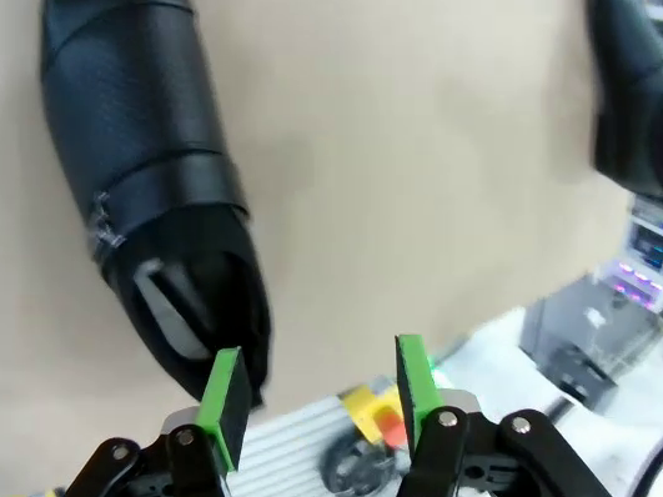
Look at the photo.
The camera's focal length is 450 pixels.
Does the point at [370, 24] or the point at [478, 246] sit farther from the camera? -> the point at [478, 246]
Of the point at [46, 142] and the point at [400, 456], which lies nearer to the camera? -> the point at [46, 142]
How far off is the point at [91, 329] from whoever took this picture? Roughly is fine. -> 11 inches
What's the z-distance of the point at [333, 59] from the camera? Roughly is fine. -> 11 inches
Depth of the point at [390, 104] from the viewer? Roughly is fine. -> 12 inches
If you measured straight from the point at [370, 24] to the point at [91, 329] with a ruler, what would you get? Roughly is fine. -> 11 inches
